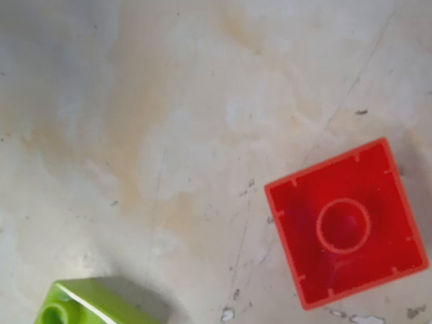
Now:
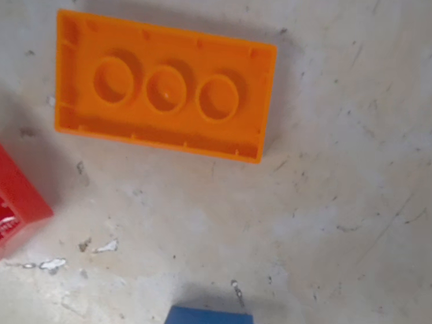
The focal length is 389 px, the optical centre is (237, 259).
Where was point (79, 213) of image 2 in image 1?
[425, 273]
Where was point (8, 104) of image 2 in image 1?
[390, 136]
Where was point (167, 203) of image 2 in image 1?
out of view
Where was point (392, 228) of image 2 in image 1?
out of view
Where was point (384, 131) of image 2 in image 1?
out of view
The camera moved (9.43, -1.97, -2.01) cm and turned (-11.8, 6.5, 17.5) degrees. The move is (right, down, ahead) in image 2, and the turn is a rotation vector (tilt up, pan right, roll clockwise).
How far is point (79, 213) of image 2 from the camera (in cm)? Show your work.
Same point in image 1: (425, 273)
Lens distortion: small
With the camera's turn undone = (425, 273) rotated by (11.8, -6.5, -17.5) degrees = (362, 145)
Parallax in x = 362 - 79 = 283 px
Pixels from centre = 362 - 237 = 125 px
Depth = (focal length * move right - pixels from centre * move ahead) / parallax = (389 * 9.43 - 125 * (-2.01)) / 283 = (3668.27 - (-251.25)) / 283 = 3919.52 / 283 = 13.8 cm
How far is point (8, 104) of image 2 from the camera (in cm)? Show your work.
Same point in image 1: (390, 136)
Lens distortion: small, but non-square pixels can throw off triangulation
Depth by eye ≈ 13.1 cm
